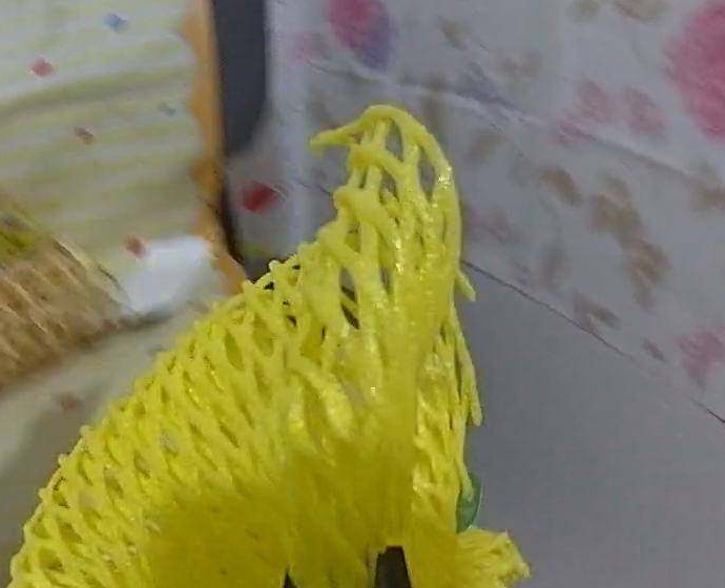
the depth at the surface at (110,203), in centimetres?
Close to 58.7 cm.
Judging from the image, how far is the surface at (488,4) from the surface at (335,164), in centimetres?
That's roughly 36.2 cm.
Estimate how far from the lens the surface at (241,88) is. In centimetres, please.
Close to 59.4 cm.
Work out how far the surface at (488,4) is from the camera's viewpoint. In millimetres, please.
Roughly 598 mm.
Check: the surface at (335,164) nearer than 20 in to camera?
no
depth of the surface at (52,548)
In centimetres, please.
I'd say 14.3 cm.
